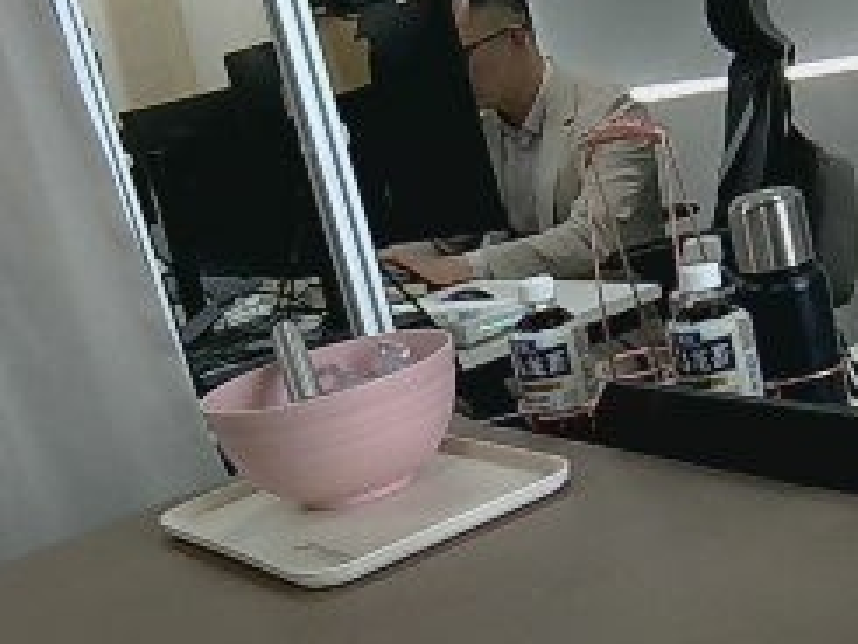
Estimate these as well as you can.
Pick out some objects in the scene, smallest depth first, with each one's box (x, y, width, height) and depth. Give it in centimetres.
- pink bowl: [200, 329, 255, 179], 116.7 cm
- white bottle: [669, 259, 94, 137], 118.5 cm
- beige tray: [161, 434, 406, 154], 118.5 cm
- black thermos: [728, 186, 123, 220], 121.6 cm
- white bottle: [508, 273, 87, 147], 130.2 cm

